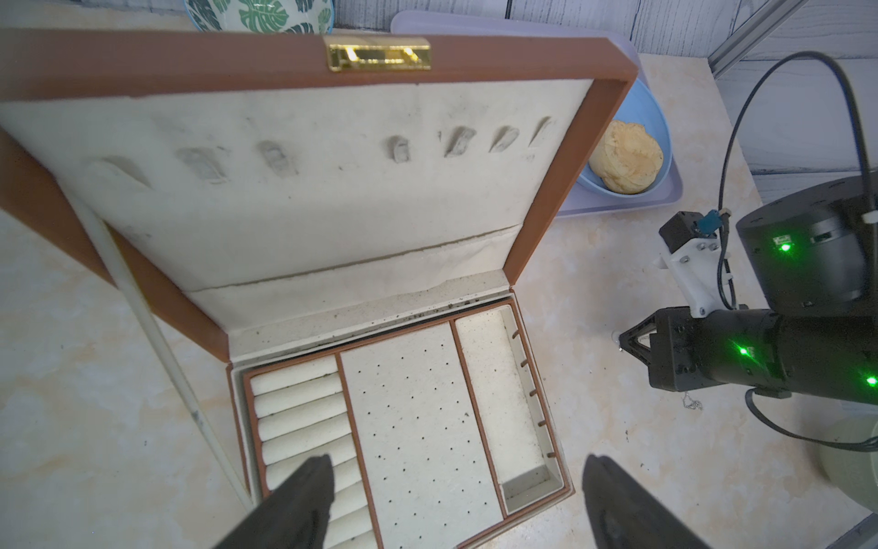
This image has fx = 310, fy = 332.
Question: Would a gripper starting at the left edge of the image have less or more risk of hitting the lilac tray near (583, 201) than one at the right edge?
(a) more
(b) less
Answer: b

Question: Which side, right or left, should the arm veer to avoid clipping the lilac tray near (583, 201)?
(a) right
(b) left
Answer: b

